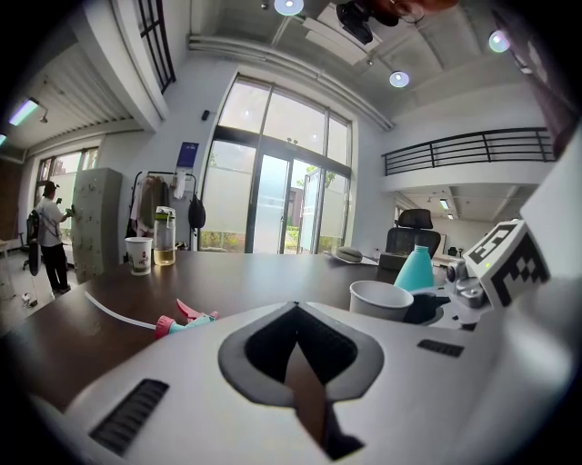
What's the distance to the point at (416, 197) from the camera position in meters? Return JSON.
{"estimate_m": 3.84}

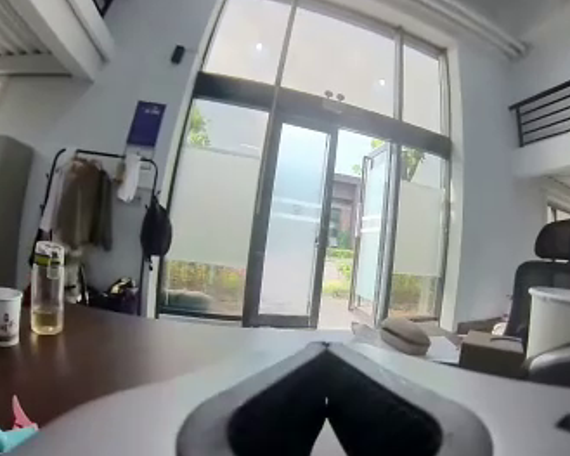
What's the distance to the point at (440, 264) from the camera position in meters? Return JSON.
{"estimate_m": 3.09}

